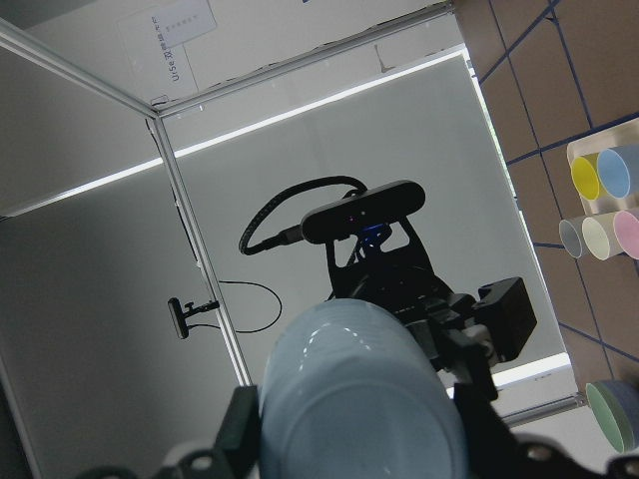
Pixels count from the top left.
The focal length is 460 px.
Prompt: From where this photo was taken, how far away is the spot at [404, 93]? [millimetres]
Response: 2415 millimetres.

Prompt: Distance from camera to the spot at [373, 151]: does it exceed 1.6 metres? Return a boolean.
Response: True

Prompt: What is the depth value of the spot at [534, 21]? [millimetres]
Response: 911 millimetres.

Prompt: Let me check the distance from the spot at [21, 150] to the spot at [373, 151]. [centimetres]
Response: 196.1 centimetres.

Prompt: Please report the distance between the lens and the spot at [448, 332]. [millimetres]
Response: 214 millimetres.

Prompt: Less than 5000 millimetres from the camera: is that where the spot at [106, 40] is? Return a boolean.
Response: True

